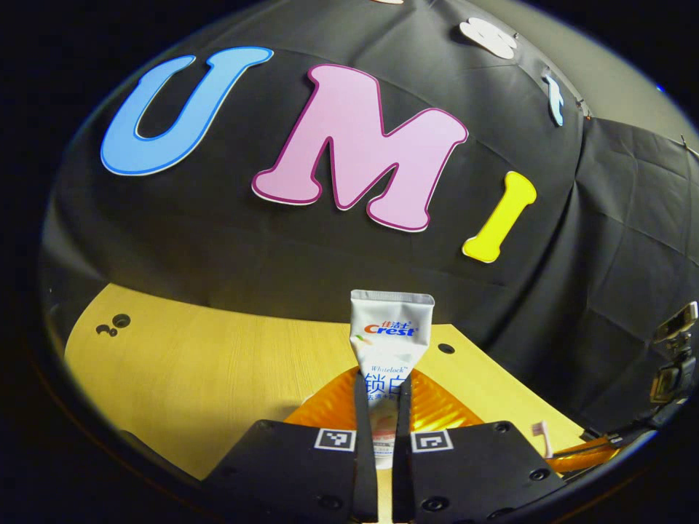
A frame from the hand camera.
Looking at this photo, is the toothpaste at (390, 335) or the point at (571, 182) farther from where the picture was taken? the point at (571, 182)
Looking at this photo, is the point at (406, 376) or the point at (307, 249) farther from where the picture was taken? the point at (307, 249)
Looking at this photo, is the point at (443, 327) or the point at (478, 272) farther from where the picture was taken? the point at (443, 327)
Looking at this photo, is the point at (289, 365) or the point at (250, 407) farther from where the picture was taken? the point at (289, 365)
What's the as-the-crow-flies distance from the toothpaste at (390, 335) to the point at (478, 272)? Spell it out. fifty-nine centimetres
